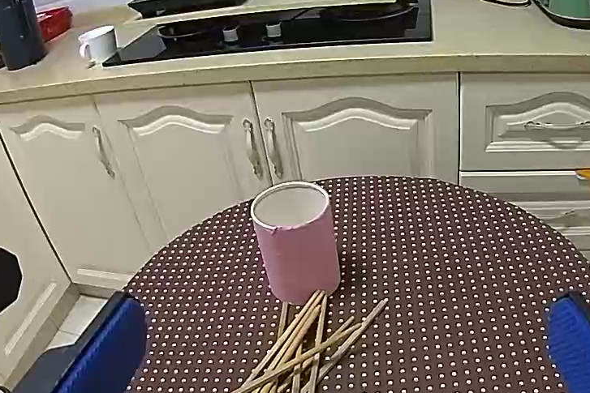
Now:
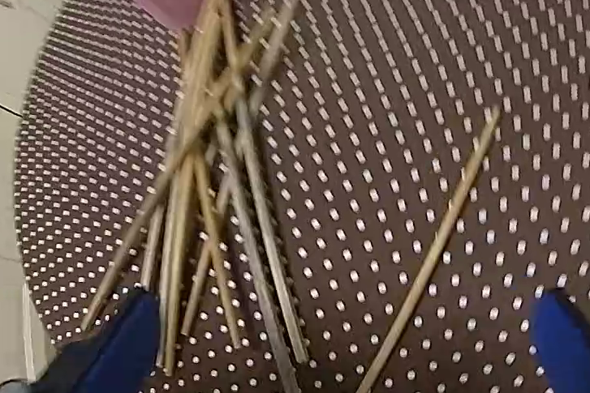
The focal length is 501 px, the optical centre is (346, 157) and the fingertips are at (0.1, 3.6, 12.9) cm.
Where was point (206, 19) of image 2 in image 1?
[310, 307]
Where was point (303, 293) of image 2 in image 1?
out of view
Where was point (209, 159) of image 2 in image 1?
[279, 390]
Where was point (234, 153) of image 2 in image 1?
out of view
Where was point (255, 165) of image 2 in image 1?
out of view
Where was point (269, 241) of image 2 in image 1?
out of view
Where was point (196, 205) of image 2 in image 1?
out of view
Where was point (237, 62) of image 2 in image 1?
[320, 343]
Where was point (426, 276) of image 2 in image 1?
out of view
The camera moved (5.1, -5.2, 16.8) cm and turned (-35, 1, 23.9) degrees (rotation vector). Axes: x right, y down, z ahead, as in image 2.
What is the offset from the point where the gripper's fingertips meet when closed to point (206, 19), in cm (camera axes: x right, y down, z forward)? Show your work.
Same point in image 1: (310, 307)
Lens distortion: too large to triangulate
Depth by eye ≈ 32.3 cm
Right of the camera ≈ -9.5 cm
Down from the camera ≈ -9.4 cm
Offset = (right, down, depth) - fingertips = (-9.5, -9.4, 32.3) - (0.1, 3.6, 12.9) = (-9.6, -13.0, 19.4) cm
Between the fingers? no
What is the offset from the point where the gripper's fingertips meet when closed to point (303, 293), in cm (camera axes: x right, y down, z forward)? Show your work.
Same point in image 1: out of view, so can't triangulate
Depth by eye ≈ 25.7 cm
Right of the camera ≈ -2.3 cm
Down from the camera ≈ 7.2 cm
Offset = (right, down, depth) - fingertips = (-2.3, 7.2, 25.7) - (0.1, 3.6, 12.9) = (-2.4, 3.6, 12.8) cm
Between the fingers? no
